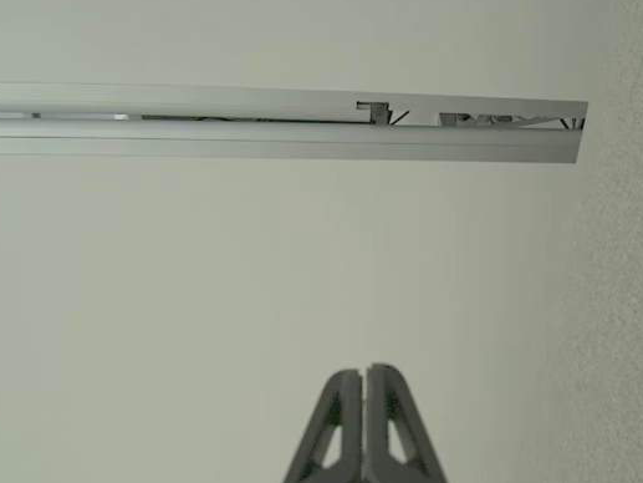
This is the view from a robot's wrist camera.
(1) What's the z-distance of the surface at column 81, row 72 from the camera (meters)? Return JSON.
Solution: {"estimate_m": 0.591}
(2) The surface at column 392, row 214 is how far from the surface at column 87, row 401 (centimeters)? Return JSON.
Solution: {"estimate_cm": 43.0}
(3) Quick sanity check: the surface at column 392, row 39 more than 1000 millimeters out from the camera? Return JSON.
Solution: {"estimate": false}
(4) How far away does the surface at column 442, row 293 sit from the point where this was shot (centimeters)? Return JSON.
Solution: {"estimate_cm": 66.5}
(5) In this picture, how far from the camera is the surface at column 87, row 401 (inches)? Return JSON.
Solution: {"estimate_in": 29.2}
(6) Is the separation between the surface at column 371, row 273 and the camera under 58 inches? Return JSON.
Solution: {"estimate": true}
